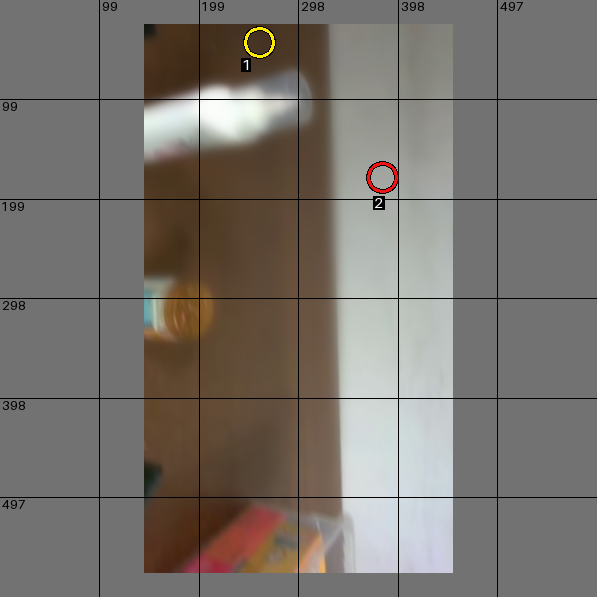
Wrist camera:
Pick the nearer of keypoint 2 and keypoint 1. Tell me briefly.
Keypoint 1 is nearer the lens.

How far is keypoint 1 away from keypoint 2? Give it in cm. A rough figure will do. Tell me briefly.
Just about 24 cm.

